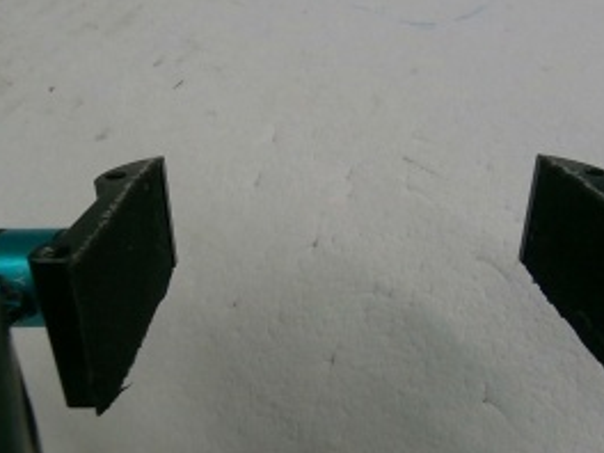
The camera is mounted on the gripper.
### Is it more than 10 centimetres from the camera to the spot at pixel 493,209?
yes

### Out of the spot at pixel 442,163 and the spot at pixel 236,419, which one is the farther away? Tell me briefly.
The spot at pixel 442,163 is the more distant one.

### How far is the spot at pixel 435,94 from me, looking through this camera? Tell me briefly.
It's 17.2 centimetres away.

